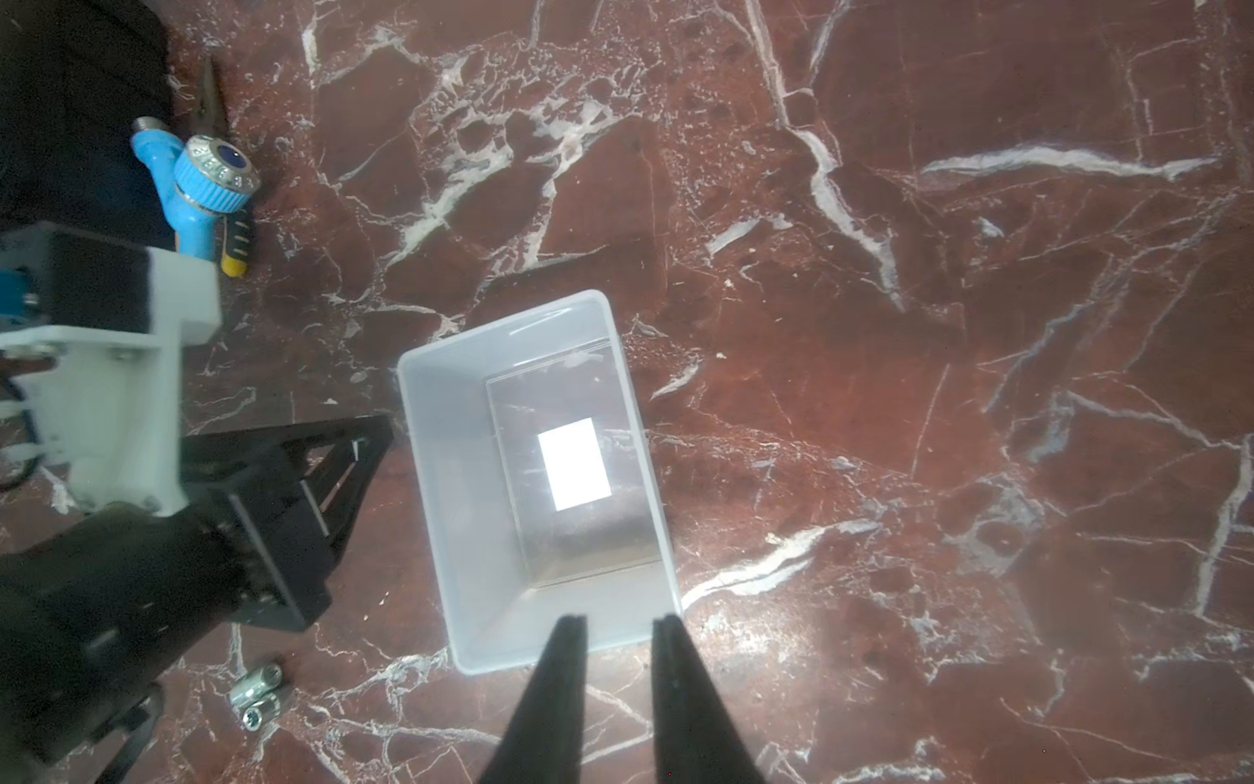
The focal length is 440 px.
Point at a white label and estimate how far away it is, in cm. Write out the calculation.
Location: (573, 464)
Endpoints: (546, 472), (601, 456)
Size in pixels = sqrt((601 - 546)**2 + (472 - 456)**2) = 57 px
Physical size ~ 3.6 cm
Distance = focal length * physical size / size in pixels = 440 * 3.6 / 57 = 27.8 cm
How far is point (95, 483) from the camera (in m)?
0.156
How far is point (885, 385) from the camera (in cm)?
24.3
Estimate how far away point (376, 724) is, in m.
0.288
